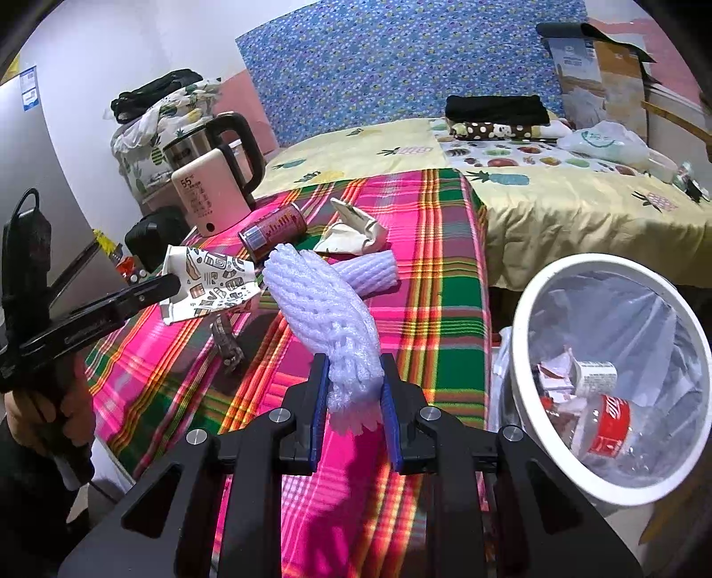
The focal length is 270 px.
Q: What distance separates point (189,374) from point (231,288) (millimeters)?
A: 111 mm
Q: the camera and point (179,152) less than 300 mm apart? Return a boolean.
A: false
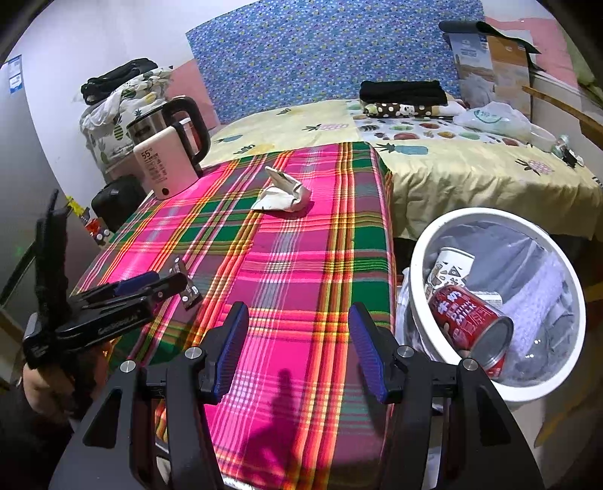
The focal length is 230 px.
Q: What distance separates point (448,118) from point (413,289) (millimeters)?
A: 1062 mm
Q: the camera and point (413,289) less than 400 mm apart? Return a boolean.
A: true
